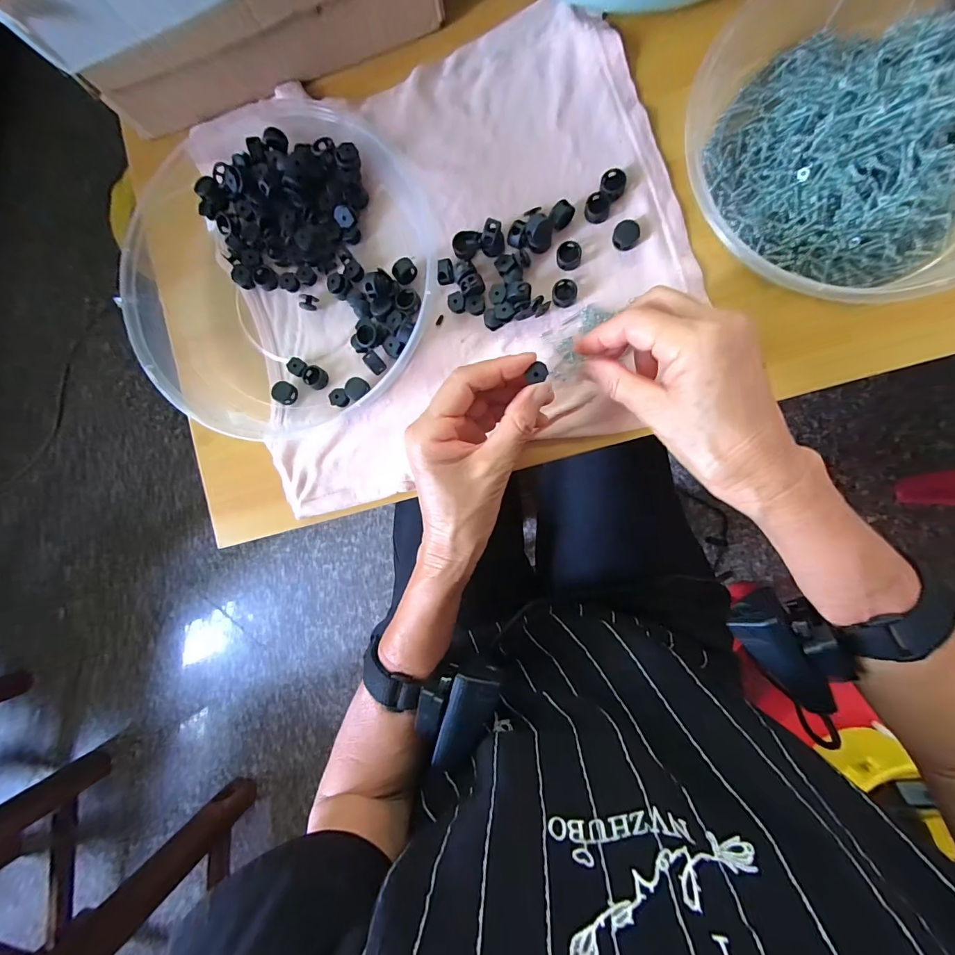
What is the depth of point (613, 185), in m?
0.286
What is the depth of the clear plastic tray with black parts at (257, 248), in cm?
31.8
